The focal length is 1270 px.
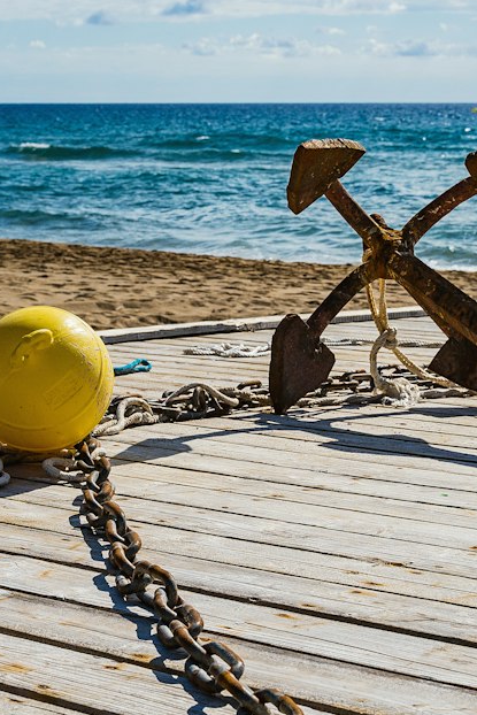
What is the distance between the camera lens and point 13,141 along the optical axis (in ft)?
178

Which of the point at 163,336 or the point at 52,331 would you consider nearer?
the point at 52,331

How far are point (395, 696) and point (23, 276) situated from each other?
12931 mm

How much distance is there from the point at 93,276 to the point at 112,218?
10.6m

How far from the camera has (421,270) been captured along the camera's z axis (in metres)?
4.46

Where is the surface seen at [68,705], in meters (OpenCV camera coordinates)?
(-0.30, 0.61, 2.28)

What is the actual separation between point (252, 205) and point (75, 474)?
961 inches

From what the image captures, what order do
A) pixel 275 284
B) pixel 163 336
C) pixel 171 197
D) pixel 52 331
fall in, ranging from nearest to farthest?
1. pixel 52 331
2. pixel 163 336
3. pixel 275 284
4. pixel 171 197

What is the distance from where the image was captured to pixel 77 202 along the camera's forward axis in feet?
93.7

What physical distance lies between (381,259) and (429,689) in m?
2.38

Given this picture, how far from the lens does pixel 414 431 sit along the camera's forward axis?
15.1 feet

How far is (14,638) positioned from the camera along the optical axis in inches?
102

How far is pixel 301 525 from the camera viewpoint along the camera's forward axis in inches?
134

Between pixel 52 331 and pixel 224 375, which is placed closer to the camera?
pixel 52 331

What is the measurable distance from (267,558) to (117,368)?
2.62 meters

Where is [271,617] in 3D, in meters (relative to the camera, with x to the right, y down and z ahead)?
(0.07, 0.55, 2.73)

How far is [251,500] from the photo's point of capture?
3638 mm

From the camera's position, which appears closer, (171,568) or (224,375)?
(171,568)

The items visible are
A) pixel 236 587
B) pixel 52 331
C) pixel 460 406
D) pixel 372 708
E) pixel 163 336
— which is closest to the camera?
pixel 372 708

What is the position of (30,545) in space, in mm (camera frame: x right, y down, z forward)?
(-523, 470, 3230)

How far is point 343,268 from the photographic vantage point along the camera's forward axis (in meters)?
16.7

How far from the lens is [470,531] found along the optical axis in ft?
11.1

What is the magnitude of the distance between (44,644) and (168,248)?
18.1 meters
